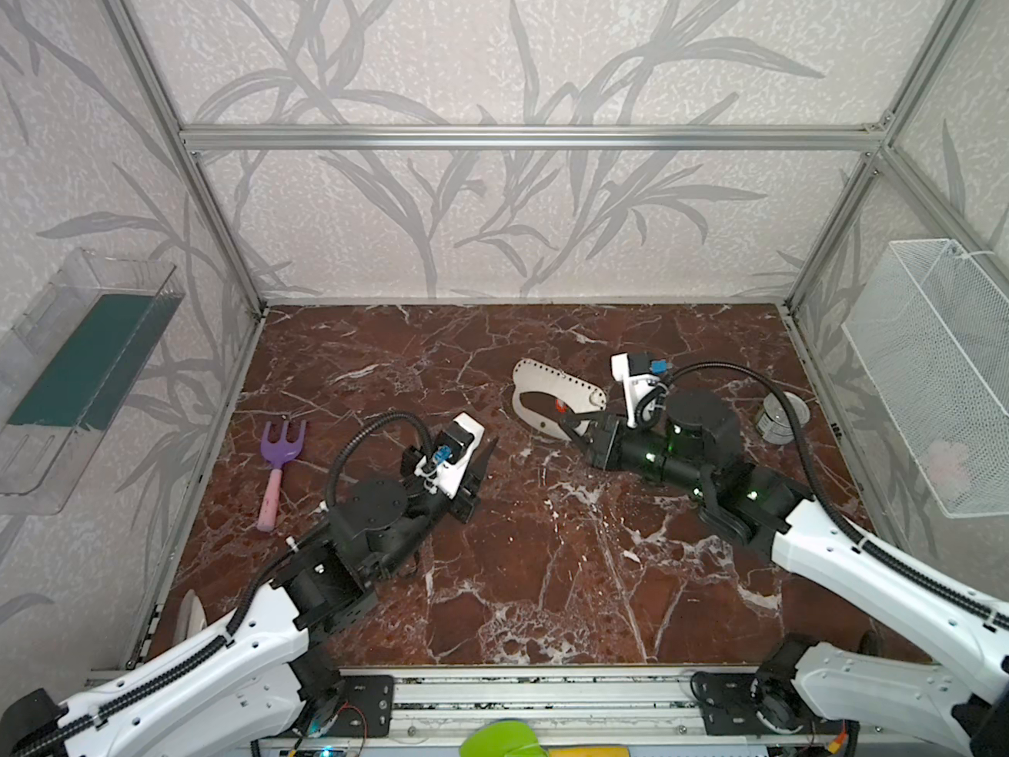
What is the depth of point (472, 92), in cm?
93.0
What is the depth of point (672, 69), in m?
0.91
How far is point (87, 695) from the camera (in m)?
0.44
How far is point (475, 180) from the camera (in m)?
1.05
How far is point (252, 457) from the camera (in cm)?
99.5
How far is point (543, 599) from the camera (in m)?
0.85
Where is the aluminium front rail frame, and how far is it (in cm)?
(417, 702), 76.8 cm
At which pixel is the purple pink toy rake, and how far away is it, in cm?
(285, 450), 99.2 cm
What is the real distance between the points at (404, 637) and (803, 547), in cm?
56.0
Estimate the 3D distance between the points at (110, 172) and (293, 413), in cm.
48.0
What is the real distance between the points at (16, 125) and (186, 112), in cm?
30.7
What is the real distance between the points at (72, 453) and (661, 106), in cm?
96.1
